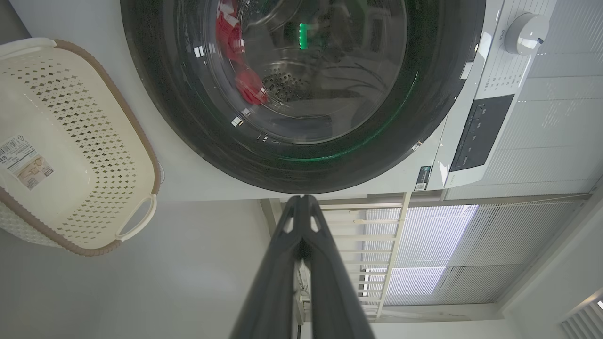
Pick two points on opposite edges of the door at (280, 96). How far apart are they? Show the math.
Real size ≈ 50.2 cm
Edge pixels: (150, 96), (458, 96)
Apparent size = 458 - 150 = 308 px
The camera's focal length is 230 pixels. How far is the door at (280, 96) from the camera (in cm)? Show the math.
Distance from the camera = focal length × real size / apparent size = 230 × 50.2 / 308 = 37.5 cm
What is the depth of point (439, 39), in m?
0.303
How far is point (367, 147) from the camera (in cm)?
43.6
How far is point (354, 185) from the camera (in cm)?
45.3
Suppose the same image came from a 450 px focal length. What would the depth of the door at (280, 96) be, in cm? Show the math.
Distance from the camera = focal length × real size / apparent size = 450 × 50.2 / 308 = 73.3 cm
